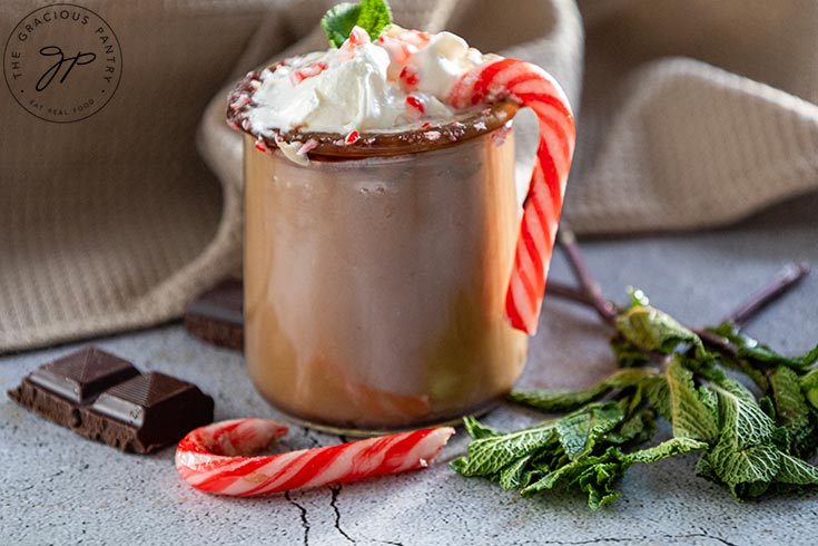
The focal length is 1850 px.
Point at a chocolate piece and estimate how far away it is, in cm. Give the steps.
Location: (114, 401)
Edges: (20, 383), (212, 419)
Apparent span = sqrt((212 - 20)**2 + (419 - 383)**2) = 195 px
Real span ~ 5.6 cm
Depth = focal length * real span / apparent span = 1850 * 5.6 / 195 = 53.1 cm
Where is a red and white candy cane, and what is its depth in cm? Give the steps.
Location: (294, 468)
Edges: (176, 461), (441, 448)
Apparent span = sqrt((441 - 176)**2 + (461 - 448)**2) = 265 px
Real span ~ 7.3 cm
Depth = focal length * real span / apparent span = 1850 * 7.3 / 265 = 51.0 cm
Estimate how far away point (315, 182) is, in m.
0.505
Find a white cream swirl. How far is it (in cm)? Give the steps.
Location: (364, 85)
Edges: (250, 109), (493, 56)
Apparent span = sqrt((493 - 250)**2 + (109 - 56)**2) = 249 px
Real span ~ 6.8 cm
Depth = focal length * real span / apparent span = 1850 * 6.8 / 249 = 50.5 cm
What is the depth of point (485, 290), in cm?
52.6
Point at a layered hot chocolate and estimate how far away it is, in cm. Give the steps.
Location: (392, 228)
Edges: (375, 429), (405, 31)
Apparent span = sqrt((405 - 375)**2 + (429 - 31)**2) = 399 px
Real span ~ 11.0 cm
Depth = focal length * real span / apparent span = 1850 * 11.0 / 399 = 51.0 cm
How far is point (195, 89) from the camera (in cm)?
62.8
